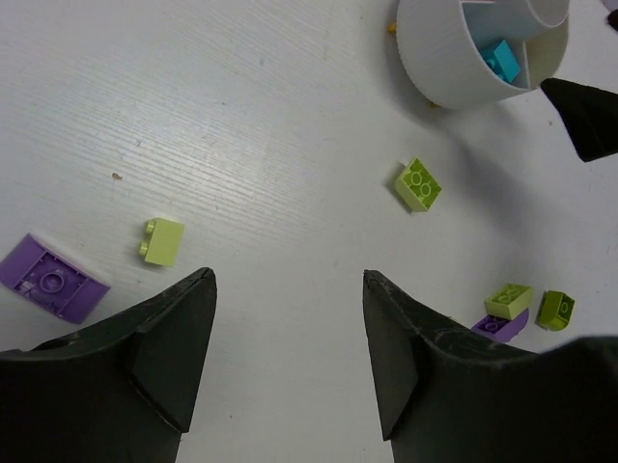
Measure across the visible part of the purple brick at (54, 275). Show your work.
True size ~ 3.2 cm
Opposite edges: (36, 303), (65, 260)
Apparent size = sqrt((65 - 36)**2 + (303 - 260)**2) = 52 px
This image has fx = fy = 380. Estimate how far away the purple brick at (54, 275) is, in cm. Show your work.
Distance from the camera = focal length * true size / apparent size = 380 * 3.2 / 52 = 23.4 cm
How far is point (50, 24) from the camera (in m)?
0.26
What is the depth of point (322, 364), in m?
0.35
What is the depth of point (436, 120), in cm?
41.0
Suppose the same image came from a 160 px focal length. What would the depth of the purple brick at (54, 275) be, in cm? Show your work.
Distance from the camera = focal length * true size / apparent size = 160 * 3.2 / 52 = 9.8 cm
